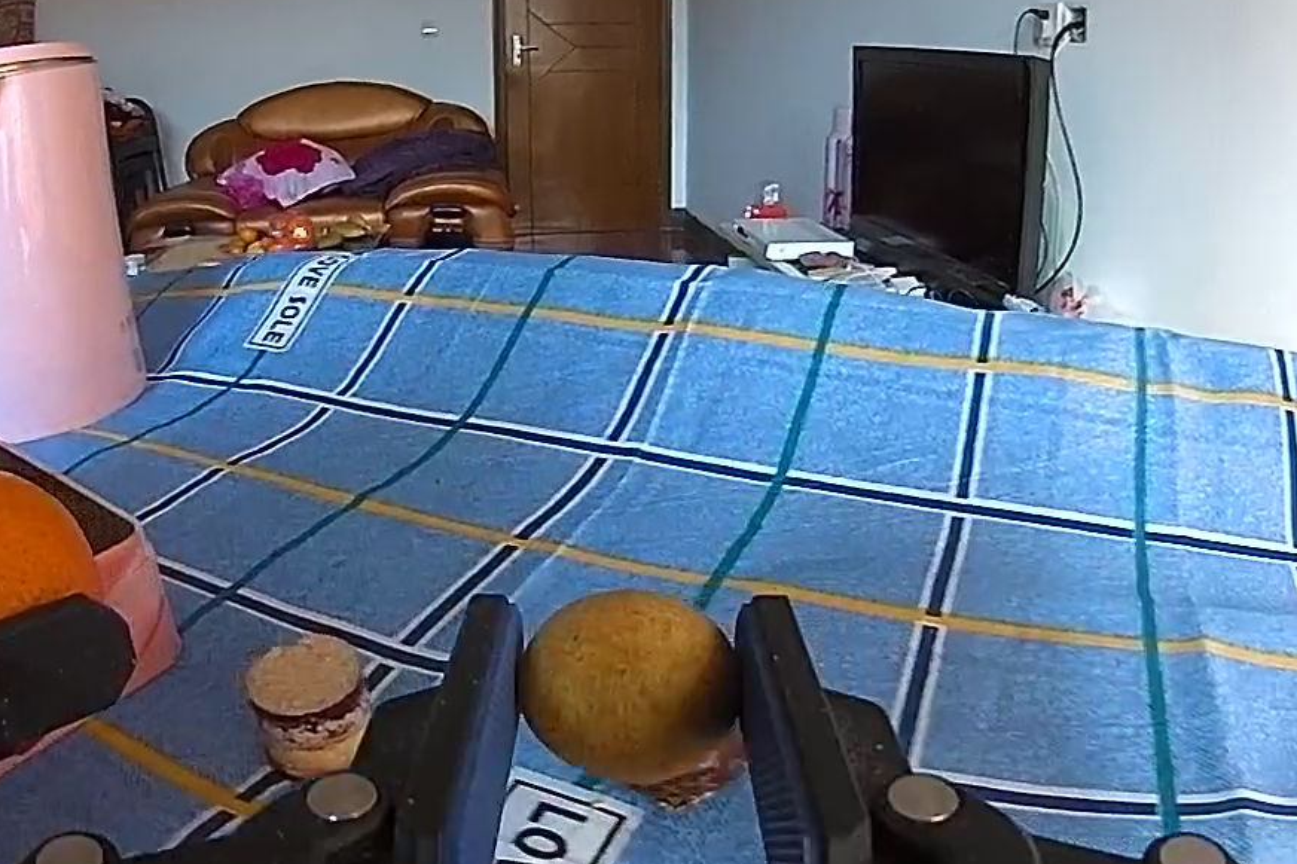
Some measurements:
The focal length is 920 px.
Q: If the arm must stay on the far side of the yellow-brown round fruit at (629, 687) from the pink kettle, which side of the yellow-brown round fruit at (629, 687) should it be on, right or left?
A: right
Q: If this photo were flipped left-to-right, would the yellow-brown round fruit at (629, 687) appear to the left or right of the pink kettle?
A: left
Q: Panning which way, right or left, would bring the blue checked cloth at (1126, 580) through the centre of the view before it exits?
A: right
